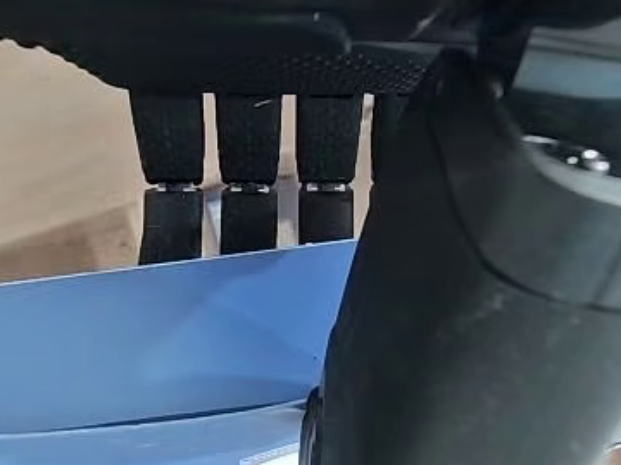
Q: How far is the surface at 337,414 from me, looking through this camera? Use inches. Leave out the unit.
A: 3.2
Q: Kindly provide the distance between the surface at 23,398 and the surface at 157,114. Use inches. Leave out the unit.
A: 3.0
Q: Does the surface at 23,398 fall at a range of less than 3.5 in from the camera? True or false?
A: False.
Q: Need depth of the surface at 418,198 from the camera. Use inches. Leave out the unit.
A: 2.3
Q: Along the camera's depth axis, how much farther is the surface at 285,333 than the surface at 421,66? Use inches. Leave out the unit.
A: 1.3
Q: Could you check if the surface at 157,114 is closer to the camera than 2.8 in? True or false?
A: False.
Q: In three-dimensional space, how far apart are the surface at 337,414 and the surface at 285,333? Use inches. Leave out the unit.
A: 1.8
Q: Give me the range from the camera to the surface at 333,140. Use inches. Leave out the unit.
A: 5.4
